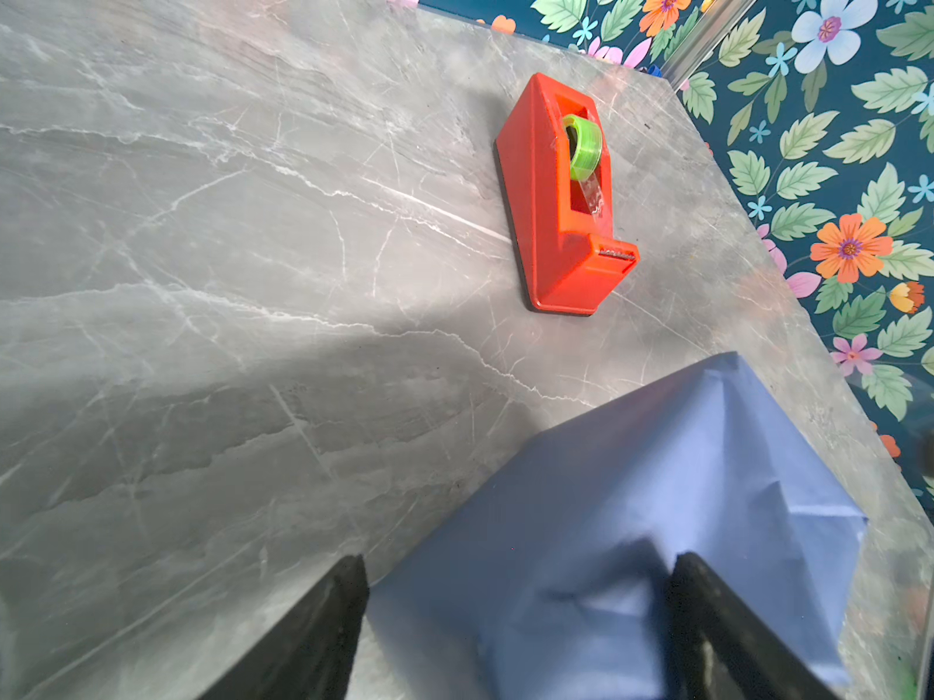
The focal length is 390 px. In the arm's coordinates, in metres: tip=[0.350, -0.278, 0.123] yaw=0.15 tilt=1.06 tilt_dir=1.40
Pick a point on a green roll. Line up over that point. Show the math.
Green roll: pixel (584, 132)
Where the gripper would land: (517, 579)
Gap right in the image ≈ 0.069 m
Gap up in the image ≈ 0.254 m
Image right, in the arm's axes = (cos(yaw), sin(yaw)) = (cos(0.15), sin(0.15)) = (0.989, 0.149)
Image up, in the arm's axes = (-sin(yaw), cos(yaw)) = (-0.149, 0.989)
Move = gap right × image right + gap up × image up = 0.069 × (0.989, 0.149) + 0.254 × (-0.149, 0.989) = (0.030, 0.261) m
Target = tip + move = (0.350, -0.278) + (0.030, 0.261) = (0.380, -0.017) m
Length of the move = √(0.030² + 0.261²) = 0.263 m
Lined up already (within 0.02 m)? 0.263 ≥ 0.02, so no
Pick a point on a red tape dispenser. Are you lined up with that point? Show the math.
Red tape dispenser: pixel (553, 154)
Where the gripper would land: (517, 579)
Gap right in the image ≈ 0.052 m
Gap up in the image ≈ 0.240 m
Image right, in the arm's axes = (cos(yaw), sin(yaw)) = (cos(0.15), sin(0.15)) = (0.989, 0.149)
Image up, in the arm's axes = (-sin(yaw), cos(yaw)) = (-0.149, 0.989)
Move = gap right × image right + gap up × image up = 0.052 × (0.989, 0.149) + 0.240 × (-0.149, 0.989) = (0.016, 0.245) m
Target = tip + move = (0.350, -0.278) + (0.016, 0.245) = (0.366, -0.033) m
Length of the move = √(0.016² + 0.245²) = 0.246 m
Lined up (within 0.02 m)? 0.246 ≥ 0.02, so no
